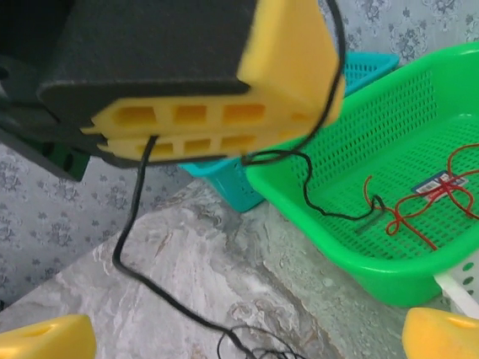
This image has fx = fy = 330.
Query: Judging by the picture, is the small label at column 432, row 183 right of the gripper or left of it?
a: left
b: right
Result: b
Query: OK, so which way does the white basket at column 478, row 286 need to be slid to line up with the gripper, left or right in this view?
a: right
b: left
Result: b
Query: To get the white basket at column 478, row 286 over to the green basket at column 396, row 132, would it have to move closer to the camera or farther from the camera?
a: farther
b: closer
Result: a
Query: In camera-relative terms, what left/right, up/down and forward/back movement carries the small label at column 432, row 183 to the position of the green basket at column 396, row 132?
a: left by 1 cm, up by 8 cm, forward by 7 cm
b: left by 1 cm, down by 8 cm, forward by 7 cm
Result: a
